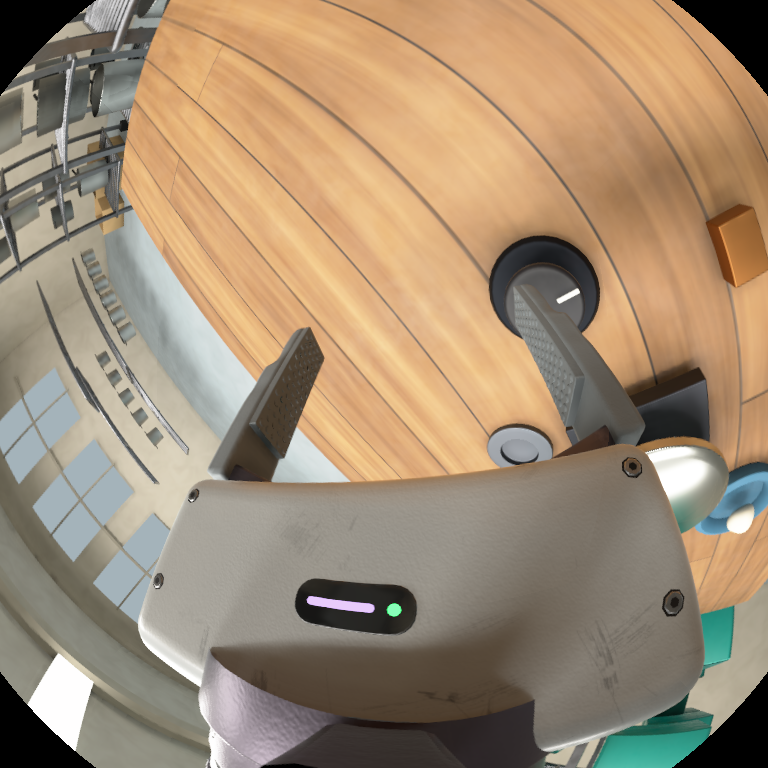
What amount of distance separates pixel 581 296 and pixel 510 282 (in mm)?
57

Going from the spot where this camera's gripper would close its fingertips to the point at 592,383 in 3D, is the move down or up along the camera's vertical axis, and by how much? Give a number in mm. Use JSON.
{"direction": "down", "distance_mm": 30}

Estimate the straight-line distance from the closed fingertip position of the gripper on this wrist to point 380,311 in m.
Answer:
0.19

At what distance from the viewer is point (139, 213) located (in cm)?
45.6

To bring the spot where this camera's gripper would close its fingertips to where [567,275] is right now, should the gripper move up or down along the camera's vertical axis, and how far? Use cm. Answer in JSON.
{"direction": "up", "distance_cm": 4.9}

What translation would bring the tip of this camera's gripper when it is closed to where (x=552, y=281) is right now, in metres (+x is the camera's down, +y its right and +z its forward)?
(-0.046, 0.111, 0.038)

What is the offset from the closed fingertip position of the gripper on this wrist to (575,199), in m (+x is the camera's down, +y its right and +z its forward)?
(-0.116, 0.138, 0.019)

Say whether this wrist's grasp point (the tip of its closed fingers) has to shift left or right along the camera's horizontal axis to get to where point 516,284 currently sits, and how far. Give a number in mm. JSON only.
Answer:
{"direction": "right", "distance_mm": 88}

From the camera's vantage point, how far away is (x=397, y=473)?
519 millimetres

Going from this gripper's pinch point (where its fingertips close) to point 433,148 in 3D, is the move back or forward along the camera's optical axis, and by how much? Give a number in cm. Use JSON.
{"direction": "forward", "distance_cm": 4.7}

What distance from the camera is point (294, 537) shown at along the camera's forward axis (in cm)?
4.5

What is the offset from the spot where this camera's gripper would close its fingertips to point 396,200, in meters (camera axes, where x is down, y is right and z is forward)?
(-0.143, -0.002, 0.094)

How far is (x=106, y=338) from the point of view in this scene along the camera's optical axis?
2.24 metres

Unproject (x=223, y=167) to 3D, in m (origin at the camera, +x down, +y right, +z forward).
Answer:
(-0.311, -0.230, 0.288)

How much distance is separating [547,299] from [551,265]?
0.088 ft

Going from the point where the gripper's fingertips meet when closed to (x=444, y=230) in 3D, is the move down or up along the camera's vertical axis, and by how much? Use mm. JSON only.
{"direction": "up", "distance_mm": 110}

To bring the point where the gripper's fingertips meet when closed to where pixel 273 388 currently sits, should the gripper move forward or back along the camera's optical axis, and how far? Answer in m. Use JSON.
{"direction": "back", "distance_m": 0.031}

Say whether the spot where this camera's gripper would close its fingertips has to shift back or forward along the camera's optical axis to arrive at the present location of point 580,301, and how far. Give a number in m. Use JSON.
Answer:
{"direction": "forward", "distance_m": 0.035}

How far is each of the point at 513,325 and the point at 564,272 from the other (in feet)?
0.20

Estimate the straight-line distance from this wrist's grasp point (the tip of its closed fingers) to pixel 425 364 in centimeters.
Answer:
20.1
